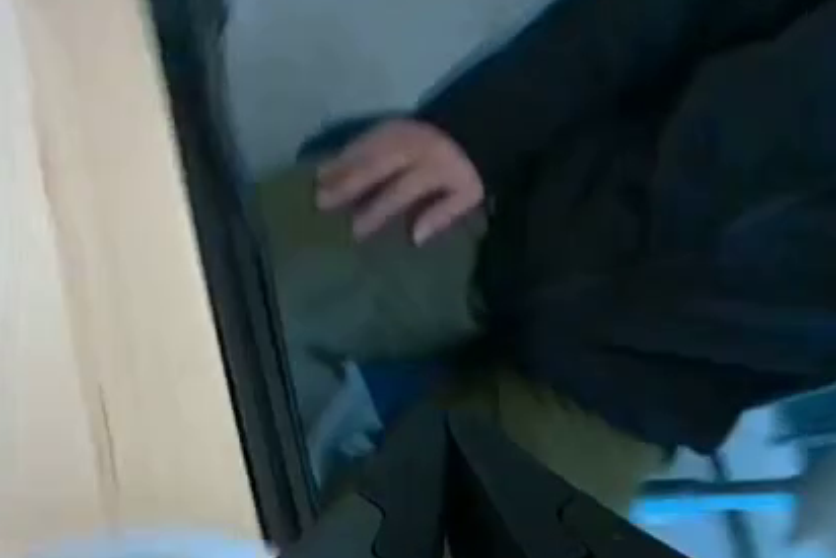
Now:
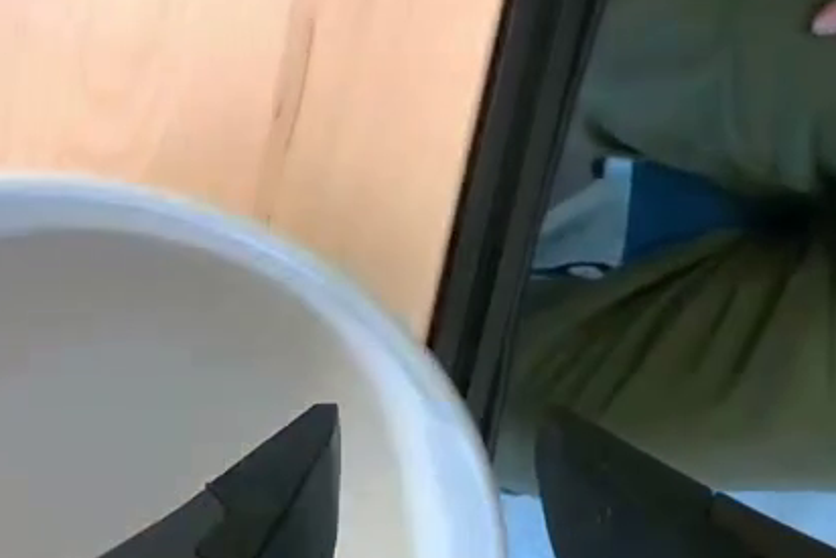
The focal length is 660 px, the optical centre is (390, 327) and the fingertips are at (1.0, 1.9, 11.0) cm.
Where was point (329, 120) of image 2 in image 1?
[139, 453]
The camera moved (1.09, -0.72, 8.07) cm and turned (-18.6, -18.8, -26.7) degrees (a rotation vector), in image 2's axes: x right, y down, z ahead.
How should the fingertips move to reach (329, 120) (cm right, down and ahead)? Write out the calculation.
Match in image 1: (139, 453)
Lens distortion: small
Corrected for the turn = (139, 453) rotated by (18.6, 18.8, 26.7) degrees = (380, 170)
Parallax in x = 380 - 329 = 51 px
Pixels from centre = 380 - 390 = -10 px
Depth = (focal length * move right - pixels from centre * move ahead) / parallax = (660 * 1.09 - (-10) * 8.07) / 51 = (719.4 - (-80.7)) / 51 = 800.1 / 51 = 15.7 cm
Right of the camera = (x - centre x) * depth / focal length = (329 - 390) * 15.7 / 660 = -1.5 cm
Down from the camera = (y - centre y) * depth / focal length = (120 - 327) * 15.7 / 660 = -4.9 cm
Offset = (right, down, depth) - fingertips = (-1.5, -4.9, 15.7) - (1.0, 1.9, 11.0) = (-2.5, -6.8, 4.7) cm
If I closed now, would that point be between the fingertips? no
